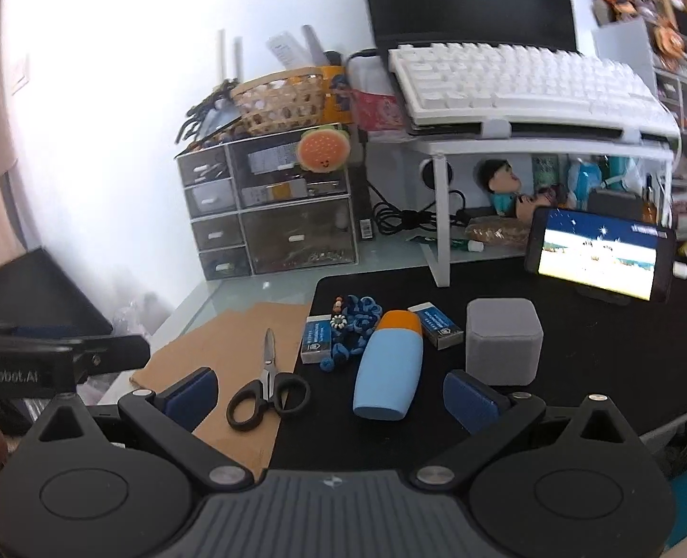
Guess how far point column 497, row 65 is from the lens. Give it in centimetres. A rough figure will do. 31 cm
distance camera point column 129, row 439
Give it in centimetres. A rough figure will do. 7 cm
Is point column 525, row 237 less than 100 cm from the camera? yes
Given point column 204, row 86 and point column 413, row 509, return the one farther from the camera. point column 204, row 86
